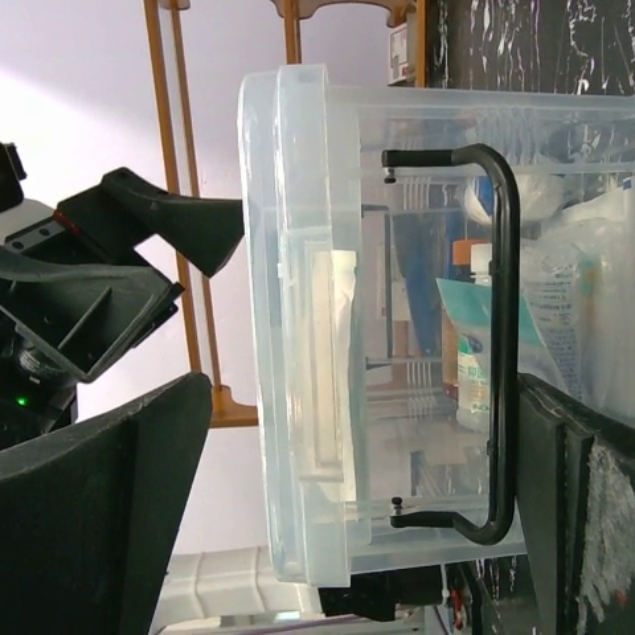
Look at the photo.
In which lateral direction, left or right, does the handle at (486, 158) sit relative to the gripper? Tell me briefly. Right.
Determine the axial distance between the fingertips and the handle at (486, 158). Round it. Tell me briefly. Around 3 cm to go.
